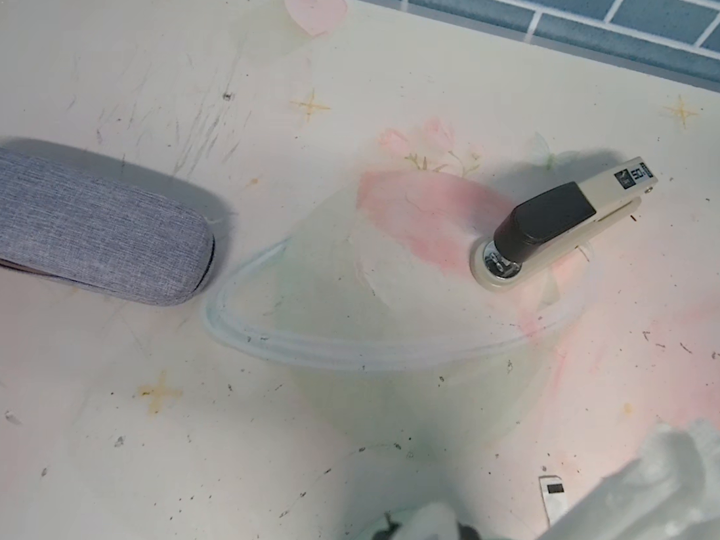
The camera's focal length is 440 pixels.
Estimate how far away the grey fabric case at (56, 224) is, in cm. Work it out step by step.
Physical size: about 6.1 cm
Edges: (42, 276), (73, 166)
Size in pixels = sqrt((73 - 42)^2 + (276 - 166)^2) = 114 px
Distance from the camera = focal length * physical size / size in pixels = 440 * 6.1 / 114 = 23.5 cm
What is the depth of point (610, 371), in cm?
30.2
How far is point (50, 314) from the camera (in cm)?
25.5
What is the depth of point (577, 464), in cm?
27.7
